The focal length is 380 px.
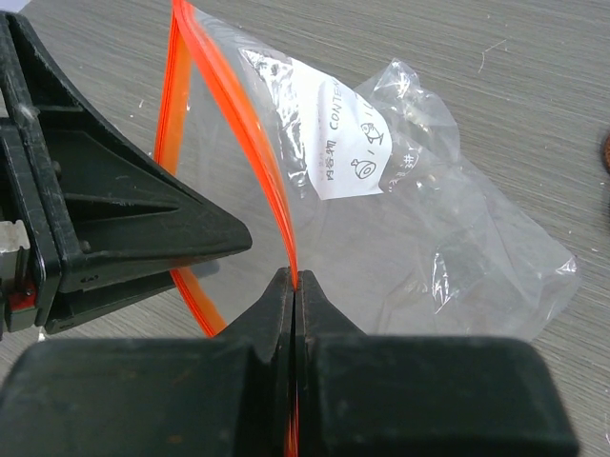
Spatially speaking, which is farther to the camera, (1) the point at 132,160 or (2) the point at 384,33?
(2) the point at 384,33

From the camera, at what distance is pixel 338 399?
3.2 centimetres

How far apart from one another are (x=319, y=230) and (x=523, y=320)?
0.556 feet

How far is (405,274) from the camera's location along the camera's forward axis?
29.7 cm

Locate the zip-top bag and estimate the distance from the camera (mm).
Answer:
(430, 228), 308 mm

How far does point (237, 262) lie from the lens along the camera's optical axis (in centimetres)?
31.6

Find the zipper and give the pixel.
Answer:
(250,152)

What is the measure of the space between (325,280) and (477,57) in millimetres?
285

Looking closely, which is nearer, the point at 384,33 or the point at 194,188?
the point at 194,188

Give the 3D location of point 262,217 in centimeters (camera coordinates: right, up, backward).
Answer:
(-3.3, 1.4, -33.0)

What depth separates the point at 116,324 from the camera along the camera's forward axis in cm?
30.3

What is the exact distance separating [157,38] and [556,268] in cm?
46.8

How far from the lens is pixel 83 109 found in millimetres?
135

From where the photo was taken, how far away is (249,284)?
1.010ft

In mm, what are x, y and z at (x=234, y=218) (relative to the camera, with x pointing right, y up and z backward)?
(-29, 6, -168)

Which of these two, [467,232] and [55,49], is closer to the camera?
[467,232]

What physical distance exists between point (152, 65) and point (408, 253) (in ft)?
1.124

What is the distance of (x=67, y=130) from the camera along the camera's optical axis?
13.6 cm

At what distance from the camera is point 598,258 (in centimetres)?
29.3
